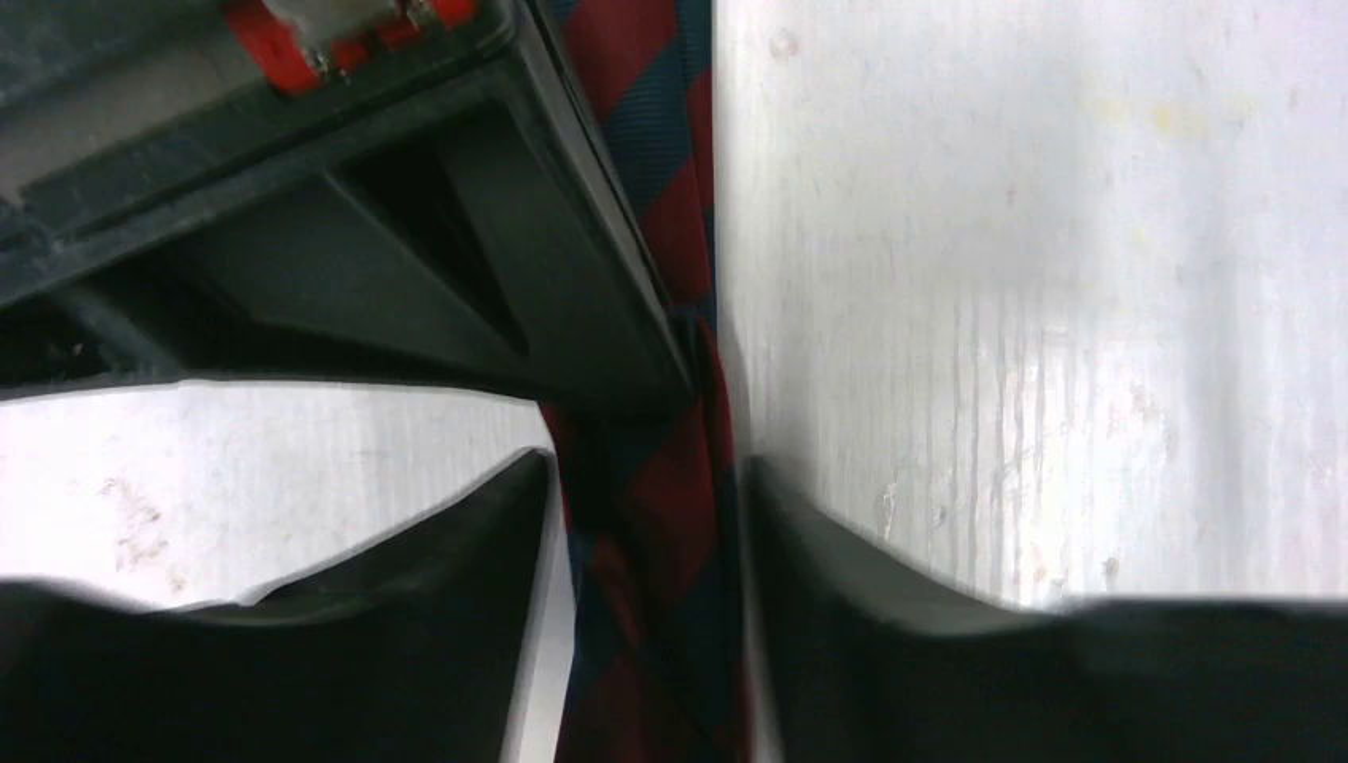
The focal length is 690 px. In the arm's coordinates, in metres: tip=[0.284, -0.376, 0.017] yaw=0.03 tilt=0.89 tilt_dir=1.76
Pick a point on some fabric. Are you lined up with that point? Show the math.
Fabric: pixel (657, 692)
Spot straight below the gripper: (646, 468)
Offset right in the image ≈ 0.001 m
Offset up in the image ≈ -0.050 m
Image right, in the arm's axes = (cos(yaw), sin(yaw)) = (cos(0.03), sin(0.03)) = (1.000, 0.030)
Image up, in the arm's axes = (-sin(yaw), cos(yaw)) = (-0.030, 1.000)
Move = offset right * image right + offset up * image up = 0.001 * (1.000, 0.030) + (-0.050) * (-0.030, 1.000) = (0.003, -0.050) m
Goal = tip + move = (0.284, -0.376) + (0.003, -0.050) = (0.287, -0.426) m
Length of the move = sqrt(0.003^2 + (-0.050)^2) = 0.050 m
Lined up (within 0.02 m)? 0.050 >= 0.02, so no
